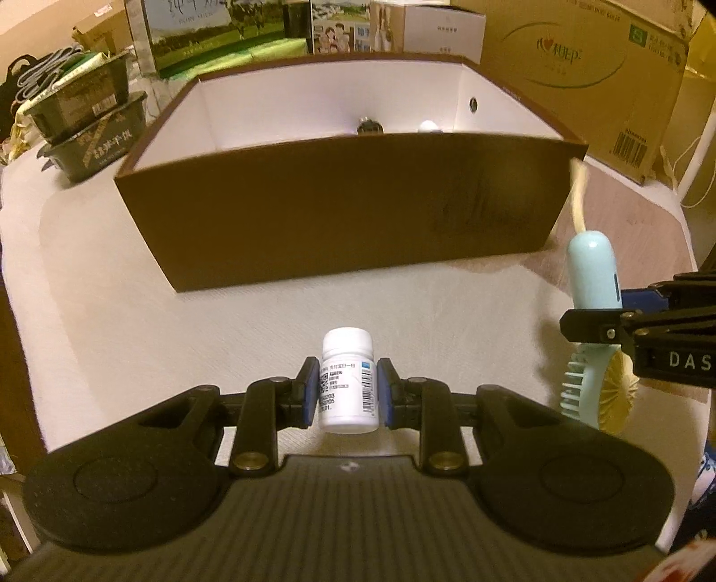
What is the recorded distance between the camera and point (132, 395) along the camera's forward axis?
0.200m

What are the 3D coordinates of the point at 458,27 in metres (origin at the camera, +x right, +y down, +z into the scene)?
(0.153, -0.359, 0.347)

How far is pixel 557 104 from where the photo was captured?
40.5 centimetres

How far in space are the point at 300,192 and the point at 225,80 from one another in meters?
0.258

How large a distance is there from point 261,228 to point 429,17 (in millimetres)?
375

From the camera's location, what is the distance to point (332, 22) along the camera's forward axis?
0.509 metres

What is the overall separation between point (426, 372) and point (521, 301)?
10.6cm

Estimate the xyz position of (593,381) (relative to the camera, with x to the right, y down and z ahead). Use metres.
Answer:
(0.132, 0.052, 0.139)

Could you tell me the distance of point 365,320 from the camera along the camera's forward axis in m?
0.242

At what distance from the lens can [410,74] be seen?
0.359 m

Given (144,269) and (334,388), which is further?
(144,269)

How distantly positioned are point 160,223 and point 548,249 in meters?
0.337

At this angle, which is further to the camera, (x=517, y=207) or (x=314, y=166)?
(x=517, y=207)

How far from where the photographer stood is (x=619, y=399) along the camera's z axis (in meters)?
0.127

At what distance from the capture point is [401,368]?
0.217m

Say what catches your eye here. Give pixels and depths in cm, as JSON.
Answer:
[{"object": "table", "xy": [224, 314], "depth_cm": 24.5}, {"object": "open box", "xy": [313, 211], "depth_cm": 21.4}]

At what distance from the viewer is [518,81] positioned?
1.393 ft

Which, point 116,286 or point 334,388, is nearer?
point 334,388
